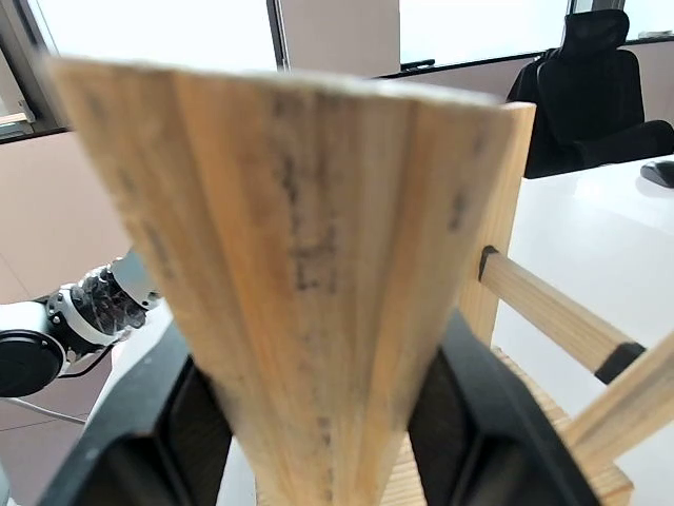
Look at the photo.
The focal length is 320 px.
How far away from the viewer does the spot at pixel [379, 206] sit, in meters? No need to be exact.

0.04 meters

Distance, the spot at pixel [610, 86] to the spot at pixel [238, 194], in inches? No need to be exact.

66 inches

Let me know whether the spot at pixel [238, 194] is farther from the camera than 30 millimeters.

yes

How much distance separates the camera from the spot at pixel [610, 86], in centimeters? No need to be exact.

116 centimeters

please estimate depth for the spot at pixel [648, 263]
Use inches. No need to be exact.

16 inches

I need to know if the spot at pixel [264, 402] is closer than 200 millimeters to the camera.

yes

